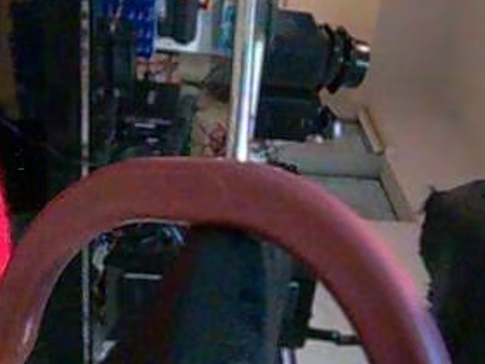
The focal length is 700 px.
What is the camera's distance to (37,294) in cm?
10.5

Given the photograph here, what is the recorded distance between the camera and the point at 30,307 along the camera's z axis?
0.11m

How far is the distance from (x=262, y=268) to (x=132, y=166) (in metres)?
0.03

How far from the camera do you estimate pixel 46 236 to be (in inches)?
4.02

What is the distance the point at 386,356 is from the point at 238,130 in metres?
0.65

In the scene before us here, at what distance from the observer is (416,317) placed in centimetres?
7.5

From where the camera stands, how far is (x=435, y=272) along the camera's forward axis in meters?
0.08

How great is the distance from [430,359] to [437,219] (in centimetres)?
1.8

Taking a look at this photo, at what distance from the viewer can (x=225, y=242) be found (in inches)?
3.20

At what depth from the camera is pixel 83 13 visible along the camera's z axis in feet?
3.22

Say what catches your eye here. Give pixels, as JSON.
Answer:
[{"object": "red hanger", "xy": [319, 233]}]

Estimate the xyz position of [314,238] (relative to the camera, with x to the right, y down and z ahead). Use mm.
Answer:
(8, 6, 79)

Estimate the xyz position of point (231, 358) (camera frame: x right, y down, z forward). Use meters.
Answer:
(-0.001, 0.017, 0.068)

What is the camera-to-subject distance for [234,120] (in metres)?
0.72
